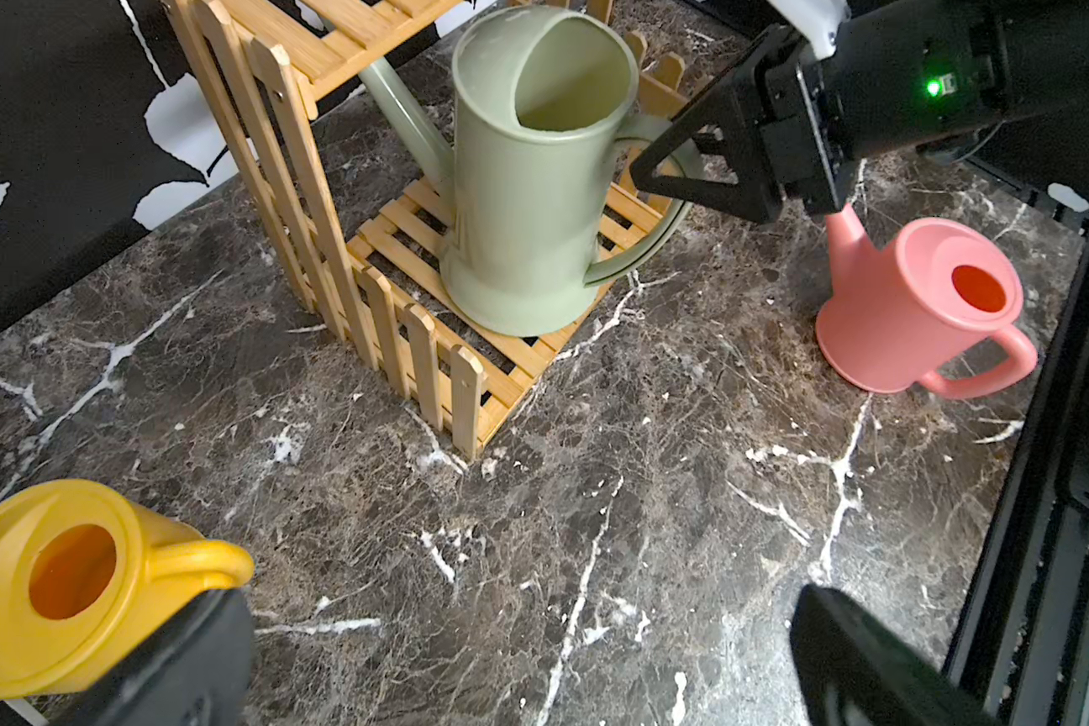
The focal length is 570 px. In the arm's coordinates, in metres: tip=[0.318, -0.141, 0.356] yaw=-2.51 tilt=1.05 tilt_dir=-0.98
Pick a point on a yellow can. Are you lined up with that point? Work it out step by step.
Yellow can: pixel (49, 591)
Going straight down, the gripper lands at: (488, 665)
Error right in the image ≈ -0.228 m
Error up in the image ≈ 0.028 m
Image right, in the arm's axes = (cos(yaw), sin(yaw)) = (cos(-2.51), sin(-2.51)) = (-0.807, -0.590)
Image up, in the arm's axes = (-sin(yaw), cos(yaw)) = (0.590, -0.807)
Move = error right × image right + error up × image up = -0.228 × (-0.807, -0.590) + 0.028 × (0.590, -0.807) = (0.201, 0.112) m
Goal = tip + move = (0.318, -0.141) + (0.201, 0.112) = (0.519, -0.029) m
Length of the move = √(0.201² + 0.112²) = 0.230 m
Lined up (within 0.02 m)? 0.230 ≥ 0.02, so no
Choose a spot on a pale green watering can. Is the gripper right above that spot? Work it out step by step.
Pale green watering can: pixel (530, 206)
Going straight down, the gripper lands at: (488, 665)
Error right in the image ≈ 0.018 m
Error up in the image ≈ 0.225 m
Image right, in the arm's axes = (cos(yaw), sin(yaw)) = (cos(-2.51), sin(-2.51)) = (-0.807, -0.590)
Image up, in the arm's axes = (-sin(yaw), cos(yaw)) = (0.590, -0.807)
Move = error right × image right + error up × image up = 0.018 × (-0.807, -0.590) + 0.225 × (0.590, -0.807) = (0.118, -0.192) m
Goal = tip + move = (0.318, -0.141) + (0.118, -0.192) = (0.436, -0.333) m
Length of the move = √(0.118² + (-0.192)²) = 0.225 m
Lined up (within 0.02 m)? 0.225 ≥ 0.02, so no
